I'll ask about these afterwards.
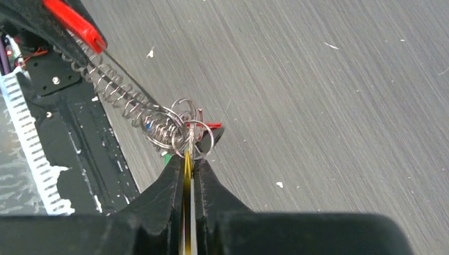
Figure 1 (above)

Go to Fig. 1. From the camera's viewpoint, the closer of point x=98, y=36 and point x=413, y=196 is point x=98, y=36.
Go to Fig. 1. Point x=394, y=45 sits 0.524 meters from the camera.
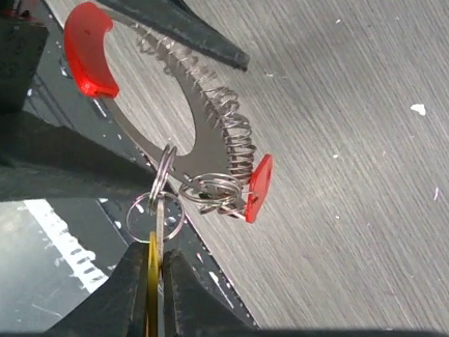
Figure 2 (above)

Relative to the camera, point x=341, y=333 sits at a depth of 0.034 meters.
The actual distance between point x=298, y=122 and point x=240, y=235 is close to 0.105 meters.
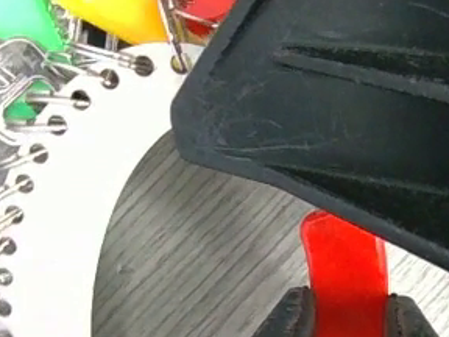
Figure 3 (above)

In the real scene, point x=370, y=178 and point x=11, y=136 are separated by 0.101 meters, point to point.
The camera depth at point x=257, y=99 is 0.116 meters.
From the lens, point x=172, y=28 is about 0.170 meters away.
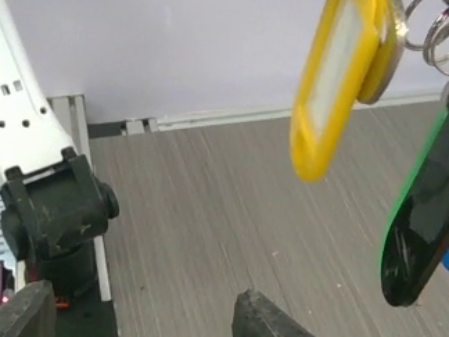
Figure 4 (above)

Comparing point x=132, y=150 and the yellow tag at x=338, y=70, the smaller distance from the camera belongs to the yellow tag at x=338, y=70.
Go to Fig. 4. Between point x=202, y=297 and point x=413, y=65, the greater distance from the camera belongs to point x=413, y=65.
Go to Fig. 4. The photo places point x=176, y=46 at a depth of 0.781 meters.
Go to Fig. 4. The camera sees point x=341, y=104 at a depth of 0.116 meters.
